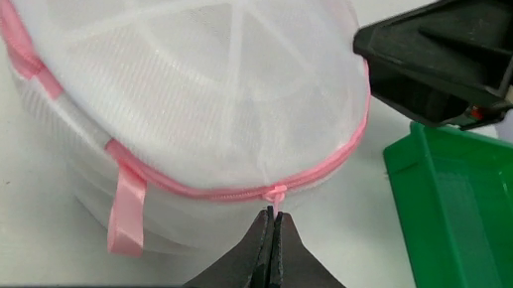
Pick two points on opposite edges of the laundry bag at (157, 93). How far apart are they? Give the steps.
True size ≈ 15.4 cm
Edge pixels: (20, 93), (369, 93)
Size in the image = 369 - 20 = 349 px
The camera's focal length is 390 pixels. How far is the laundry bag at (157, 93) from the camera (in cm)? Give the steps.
Distance = focal length · true size / size in the image = 390 · 15.4 / 349 = 17.2 cm
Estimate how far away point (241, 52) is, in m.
0.174
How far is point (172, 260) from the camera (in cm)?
26.7
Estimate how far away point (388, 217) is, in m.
0.438
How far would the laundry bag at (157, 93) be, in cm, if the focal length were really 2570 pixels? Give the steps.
Distance = focal length · true size / size in the image = 2570 · 15.4 / 349 = 113.4 cm
